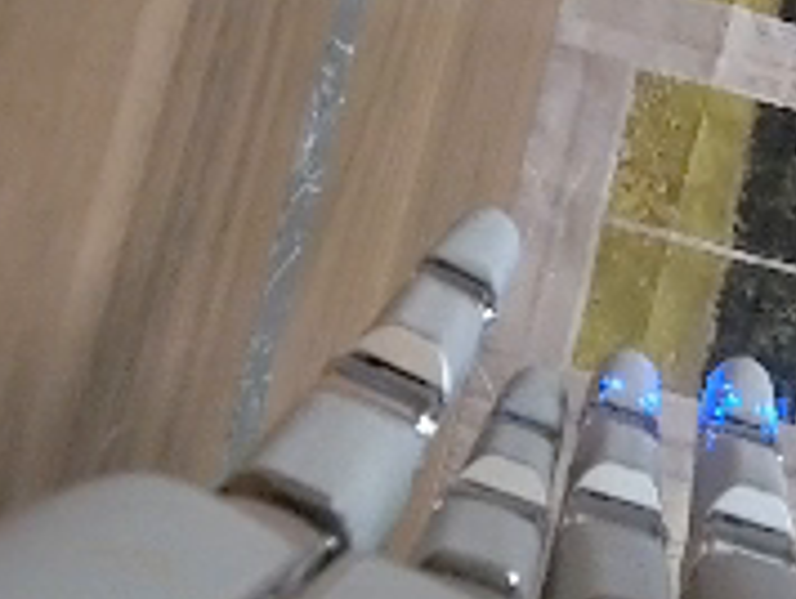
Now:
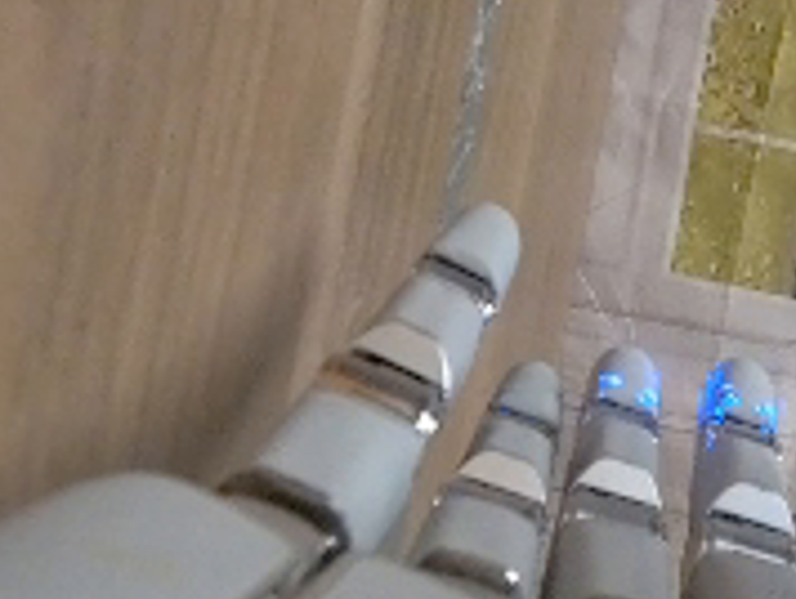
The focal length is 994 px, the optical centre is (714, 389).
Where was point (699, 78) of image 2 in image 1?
[612, 170]
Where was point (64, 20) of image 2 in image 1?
out of view
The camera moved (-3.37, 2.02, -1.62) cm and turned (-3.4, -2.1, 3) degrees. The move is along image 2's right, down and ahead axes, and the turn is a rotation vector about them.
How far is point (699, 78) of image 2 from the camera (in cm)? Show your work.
In image 1: (612, 170)
Lens distortion: small, but non-square pixels can throw off triangulation
Depth by eye ≈ 53.4 cm
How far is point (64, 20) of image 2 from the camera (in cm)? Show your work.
In image 1: out of view, so can't triangulate
Depth by eye ≈ 11.3 cm
